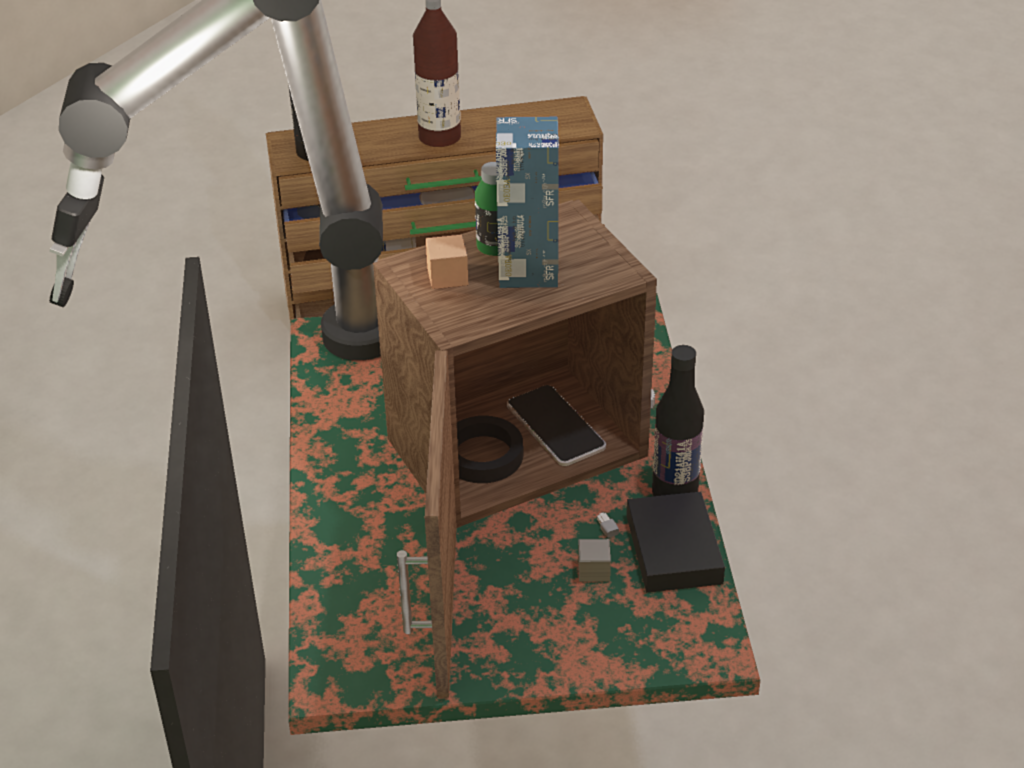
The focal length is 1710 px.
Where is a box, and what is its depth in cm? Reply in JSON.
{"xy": [527, 201], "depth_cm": 198.6}
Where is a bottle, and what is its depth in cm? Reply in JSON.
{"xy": [678, 429], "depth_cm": 210.6}
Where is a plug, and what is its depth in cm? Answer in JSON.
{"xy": [607, 525], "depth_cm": 215.0}
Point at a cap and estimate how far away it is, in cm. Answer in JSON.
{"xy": [63, 293], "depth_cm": 235.8}
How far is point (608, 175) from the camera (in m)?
4.151
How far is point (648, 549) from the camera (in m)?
2.091
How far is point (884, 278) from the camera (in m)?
3.816
